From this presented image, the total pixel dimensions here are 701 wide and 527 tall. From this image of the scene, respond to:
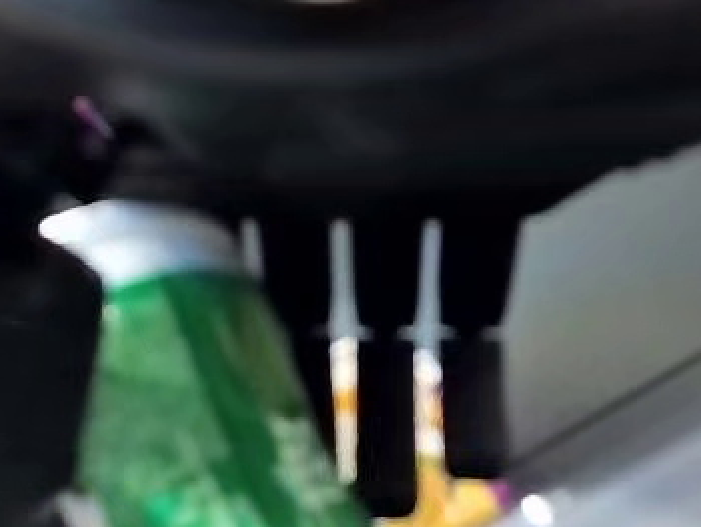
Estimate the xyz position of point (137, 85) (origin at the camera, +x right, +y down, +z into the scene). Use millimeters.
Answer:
(-17, -14, 51)

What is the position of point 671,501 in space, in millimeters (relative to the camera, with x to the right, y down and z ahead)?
(41, 30, 72)

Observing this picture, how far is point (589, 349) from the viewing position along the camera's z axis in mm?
260

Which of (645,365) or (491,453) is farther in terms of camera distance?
(645,365)

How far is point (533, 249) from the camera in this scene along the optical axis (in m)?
0.28

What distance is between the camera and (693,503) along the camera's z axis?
70 millimetres

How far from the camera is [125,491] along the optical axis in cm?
6.9

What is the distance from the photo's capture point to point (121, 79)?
0.168 ft

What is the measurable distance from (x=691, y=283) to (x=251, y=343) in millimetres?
235

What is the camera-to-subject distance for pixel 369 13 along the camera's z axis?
4.8cm

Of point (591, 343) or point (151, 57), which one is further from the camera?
point (591, 343)

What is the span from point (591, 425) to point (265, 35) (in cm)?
23.3

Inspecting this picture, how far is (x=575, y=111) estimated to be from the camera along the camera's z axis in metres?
0.06

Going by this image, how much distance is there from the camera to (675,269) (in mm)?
258

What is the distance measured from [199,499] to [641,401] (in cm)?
21.3

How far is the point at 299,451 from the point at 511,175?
0.137ft

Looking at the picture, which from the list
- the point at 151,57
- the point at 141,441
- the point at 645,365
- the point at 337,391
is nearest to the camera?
the point at 151,57

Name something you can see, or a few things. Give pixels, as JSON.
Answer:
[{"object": "green bottle", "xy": [211, 521]}]
